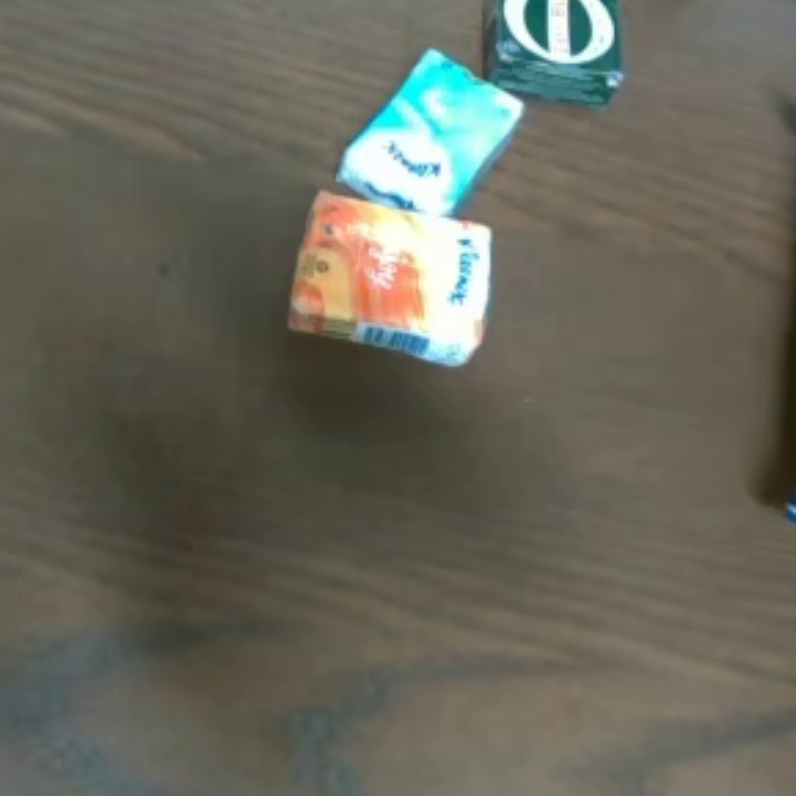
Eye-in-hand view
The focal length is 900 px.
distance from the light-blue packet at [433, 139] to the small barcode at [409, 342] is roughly nine centimetres
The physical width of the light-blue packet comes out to five centimetres.
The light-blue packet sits thirty-eight centimetres from the camera.
